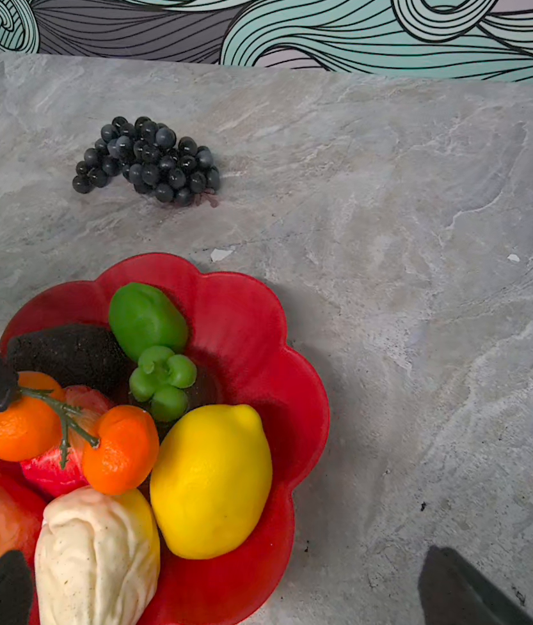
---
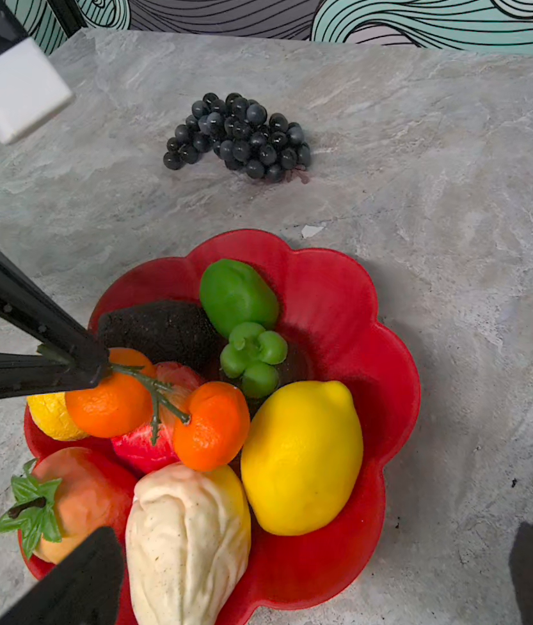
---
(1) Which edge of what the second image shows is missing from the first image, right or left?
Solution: left
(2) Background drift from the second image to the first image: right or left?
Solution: left
